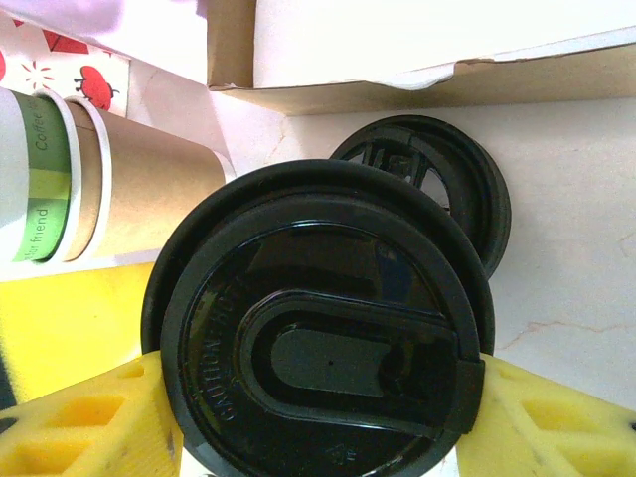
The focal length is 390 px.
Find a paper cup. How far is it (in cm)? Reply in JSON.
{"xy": [47, 143], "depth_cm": 16.3}
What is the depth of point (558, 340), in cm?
15.0
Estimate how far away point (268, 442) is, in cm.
9.1
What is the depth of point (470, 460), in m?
0.09
